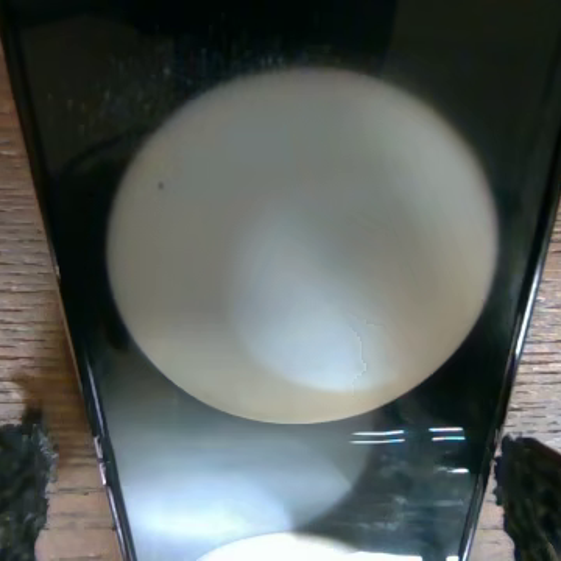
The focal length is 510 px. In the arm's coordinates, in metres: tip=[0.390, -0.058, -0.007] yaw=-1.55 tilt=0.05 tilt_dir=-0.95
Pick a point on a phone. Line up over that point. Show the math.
Phone: pixel (365, 482)
Where the gripper would land: (279, 458)
Error right in the picture ≈ 0.017 m
Error up in the picture ≈ -0.006 m
Picture right, in the arm's axes = (cos(yaw), sin(yaw)) = (cos(-1.55), sin(-1.55)) = (0.021, -1.000)
Picture up, in the arm's axes = (-sin(yaw), cos(yaw)) = (1.000, 0.021)
Move = error right × picture right + error up × picture up = 0.017 × (0.021, -1.000) + (-0.006) × (1.000, 0.021) = (-0.006, -0.017) m
Goal = tip + move = (0.390, -0.058) + (-0.006, -0.017) = (0.384, -0.075) m
Length of the move = √((-0.006)² + (-0.017)²) = 0.018 m
Lined up before moving (within 0.02 m)? 0.018 < 0.02, so yes
